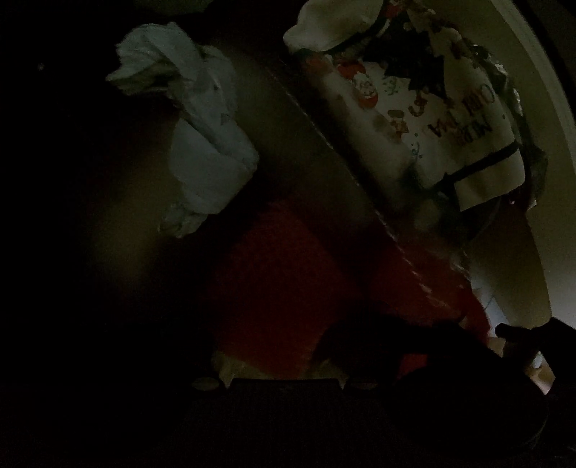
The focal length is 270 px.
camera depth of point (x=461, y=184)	16 cm
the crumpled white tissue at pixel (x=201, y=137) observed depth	12 cm
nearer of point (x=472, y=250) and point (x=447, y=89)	Point (x=447, y=89)
